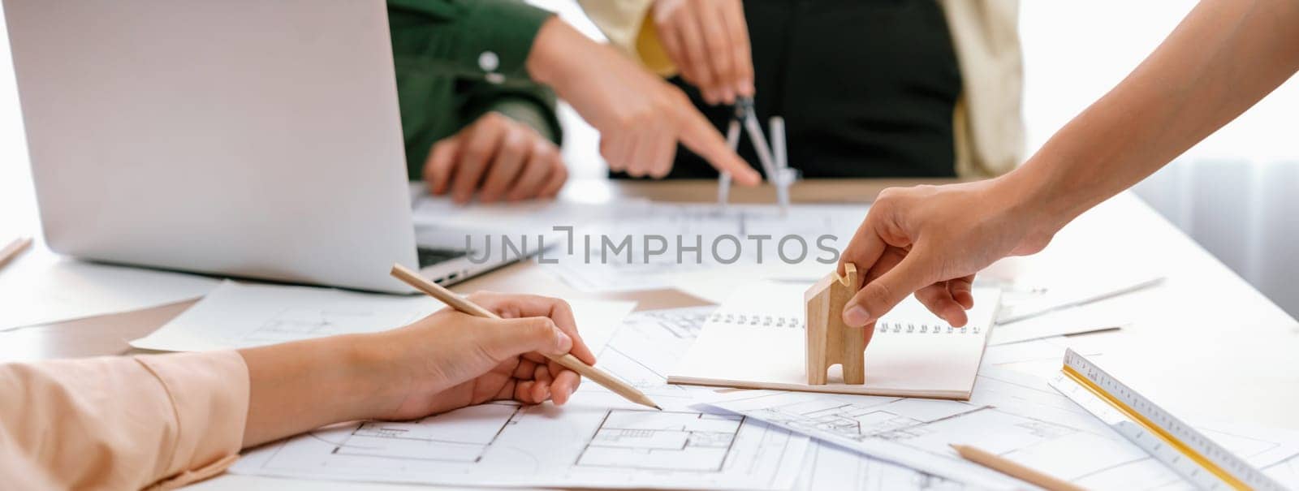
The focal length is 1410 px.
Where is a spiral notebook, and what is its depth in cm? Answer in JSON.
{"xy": [891, 352], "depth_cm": 89.2}
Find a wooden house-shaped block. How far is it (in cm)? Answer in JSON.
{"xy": [833, 329], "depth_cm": 83.5}
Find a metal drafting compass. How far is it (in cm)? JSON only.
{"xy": [763, 151], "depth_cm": 136.6}
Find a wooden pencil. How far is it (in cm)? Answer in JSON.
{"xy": [486, 313], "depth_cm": 82.7}
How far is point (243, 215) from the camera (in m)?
1.08
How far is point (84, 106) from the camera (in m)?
1.11
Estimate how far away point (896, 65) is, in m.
1.55
